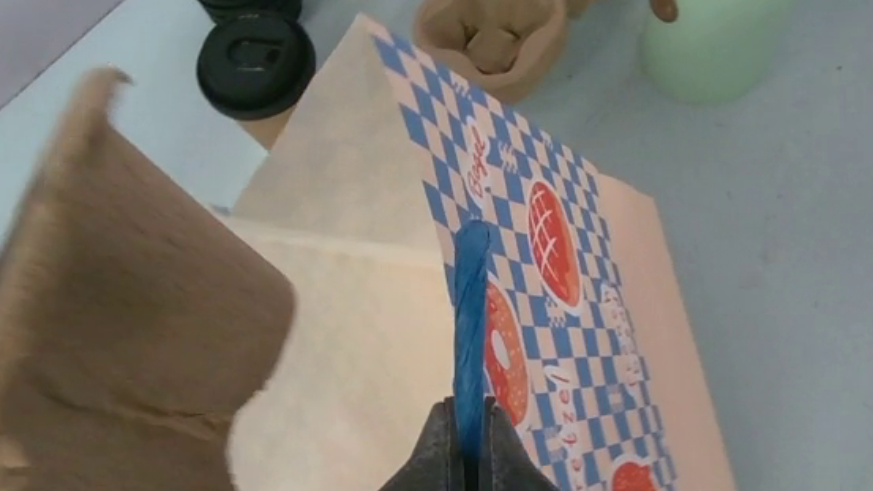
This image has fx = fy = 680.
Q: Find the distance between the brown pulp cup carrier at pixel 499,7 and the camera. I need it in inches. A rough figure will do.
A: 21 inches from the camera.
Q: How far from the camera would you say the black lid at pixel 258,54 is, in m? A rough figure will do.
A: About 0.48 metres.
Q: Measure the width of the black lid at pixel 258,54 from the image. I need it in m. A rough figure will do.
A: Roughly 0.09 metres.
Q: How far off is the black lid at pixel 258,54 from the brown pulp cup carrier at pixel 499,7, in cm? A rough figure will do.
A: It comes to 19 centimetres.
